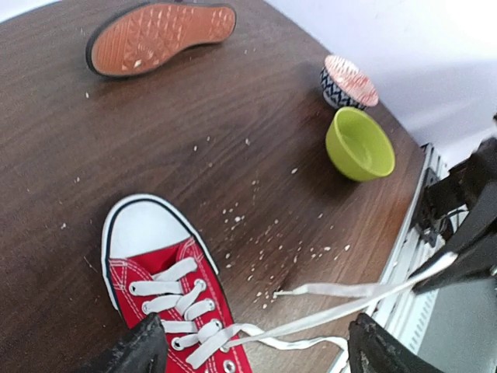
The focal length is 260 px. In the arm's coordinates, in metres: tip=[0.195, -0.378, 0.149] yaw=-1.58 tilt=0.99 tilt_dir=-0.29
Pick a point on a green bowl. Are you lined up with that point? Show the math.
Green bowl: at (359, 149)
Where the gripper would land if lowered straight down: (210, 327)
Error right in the picture ≈ 0.220 m
Error up in the picture ≈ 0.247 m
Picture right, in the arm's axes = (cos(yaw), sin(yaw)) = (cos(-1.58), sin(-1.58)) = (-0.009, -1.000)
Picture up, in the arm's axes = (-sin(yaw), cos(yaw)) = (1.000, -0.009)
Move = error right · picture right + error up · picture up = 0.220 · (-0.009, -1.000) + 0.247 · (1.000, -0.009) = (0.245, -0.222) m
Target = tip + move = (0.195, -0.378) + (0.245, -0.222) = (0.440, -0.600) m
Distance to move = √(0.245² + (-0.222)²) = 0.331 m
Lined up (within 0.02 m)? 0.331 ≥ 0.02, so no
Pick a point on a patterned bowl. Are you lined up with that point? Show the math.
Patterned bowl: at (340, 96)
Where the gripper would land if lowered straight down: (210, 327)
Error right in the picture ≈ 0.176 m
Error up in the picture ≈ 0.318 m
Picture right, in the arm's axes = (cos(yaw), sin(yaw)) = (cos(-1.58), sin(-1.58)) = (-0.009, -1.000)
Picture up, in the arm's axes = (-sin(yaw), cos(yaw)) = (1.000, -0.009)
Move = error right · picture right + error up · picture up = 0.176 · (-0.009, -1.000) + 0.318 · (1.000, -0.009) = (0.316, -0.179) m
Target = tip + move = (0.195, -0.378) + (0.316, -0.179) = (0.511, -0.557) m
Distance to move = √(0.316² + (-0.179)²) = 0.363 m
Lined up (within 0.02 m)? 0.363 ≥ 0.02, so no
